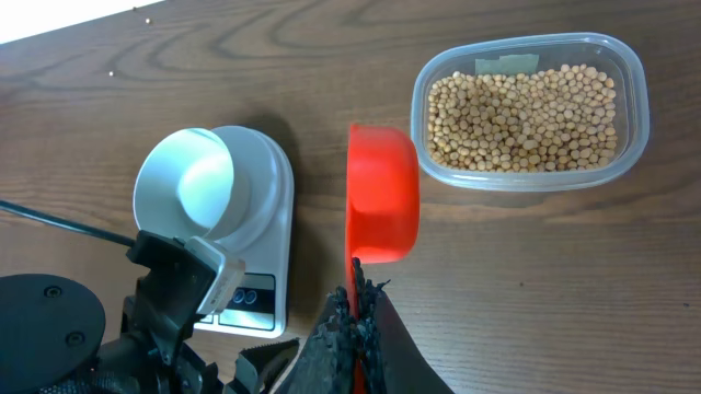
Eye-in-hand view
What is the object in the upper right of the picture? A clear container of dried beans
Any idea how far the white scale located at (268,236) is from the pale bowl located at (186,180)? 0.116 metres
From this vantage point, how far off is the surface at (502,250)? 0.312 metres
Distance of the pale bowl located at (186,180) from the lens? 0.389 metres
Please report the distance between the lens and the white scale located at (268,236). 0.363 metres
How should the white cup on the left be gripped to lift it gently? Lightly by its rim or side
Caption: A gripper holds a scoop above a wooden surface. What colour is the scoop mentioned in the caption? Red
